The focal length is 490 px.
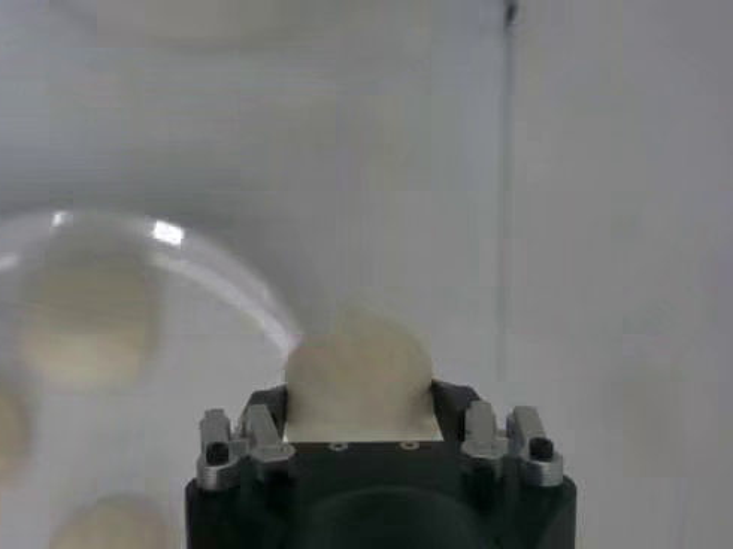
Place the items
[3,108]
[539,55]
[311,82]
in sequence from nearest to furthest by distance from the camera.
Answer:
[3,108] → [311,82] → [539,55]

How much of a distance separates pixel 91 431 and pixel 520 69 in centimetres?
46.7

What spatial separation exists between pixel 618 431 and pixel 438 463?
0.319m

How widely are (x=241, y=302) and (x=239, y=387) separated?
2.41 inches

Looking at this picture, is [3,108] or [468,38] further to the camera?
[468,38]

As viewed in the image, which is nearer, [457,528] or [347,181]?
[457,528]

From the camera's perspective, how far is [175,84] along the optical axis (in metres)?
0.340

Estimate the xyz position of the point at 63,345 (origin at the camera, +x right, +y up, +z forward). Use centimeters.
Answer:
(-19.2, -4.5, 29.9)

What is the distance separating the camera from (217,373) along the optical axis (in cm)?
34.1

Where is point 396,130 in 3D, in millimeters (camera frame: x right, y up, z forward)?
(24, 121, 417)

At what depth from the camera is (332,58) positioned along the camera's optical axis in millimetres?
394

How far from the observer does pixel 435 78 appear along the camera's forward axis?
1.430 ft

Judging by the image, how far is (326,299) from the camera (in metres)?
0.385

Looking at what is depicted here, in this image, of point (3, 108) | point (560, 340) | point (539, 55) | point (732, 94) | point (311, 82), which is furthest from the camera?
point (732, 94)

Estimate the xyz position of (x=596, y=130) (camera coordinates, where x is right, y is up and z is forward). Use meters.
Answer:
(0.214, 0.134, 0.472)

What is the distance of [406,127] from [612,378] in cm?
27.2

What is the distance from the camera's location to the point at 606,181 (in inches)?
18.38

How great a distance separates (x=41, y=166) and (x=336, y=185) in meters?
0.205

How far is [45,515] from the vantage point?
0.292 metres

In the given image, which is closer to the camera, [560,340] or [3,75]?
[3,75]

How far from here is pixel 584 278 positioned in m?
0.434

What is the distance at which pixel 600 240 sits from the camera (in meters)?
0.452

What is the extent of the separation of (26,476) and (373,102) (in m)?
0.364
